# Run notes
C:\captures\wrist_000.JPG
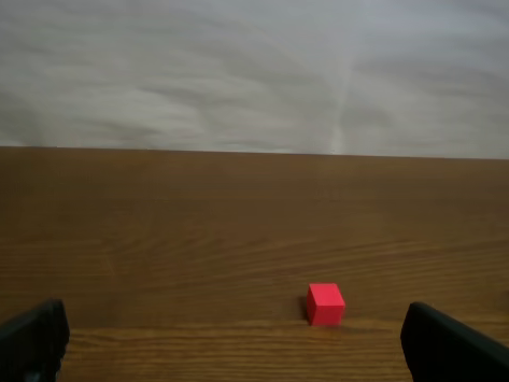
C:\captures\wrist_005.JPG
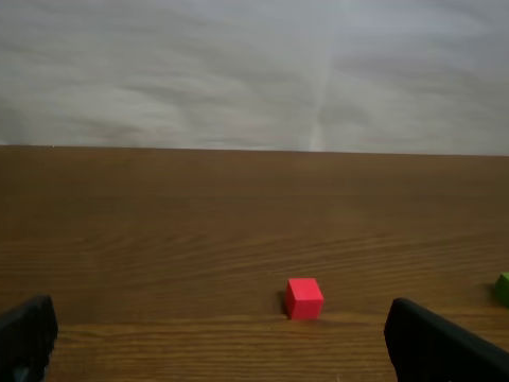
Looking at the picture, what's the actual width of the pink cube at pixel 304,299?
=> 3.6 cm
